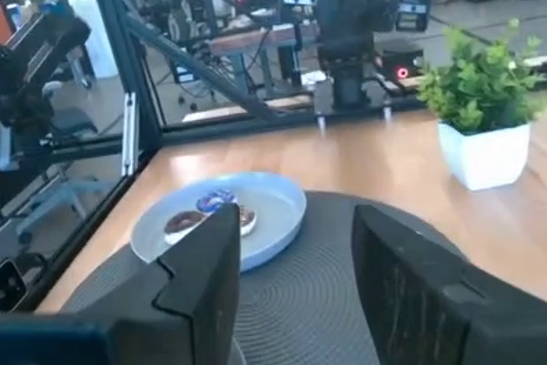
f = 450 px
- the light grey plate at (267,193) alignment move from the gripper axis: right 0.4in and down 6.6in
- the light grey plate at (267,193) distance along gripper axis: 15.5in
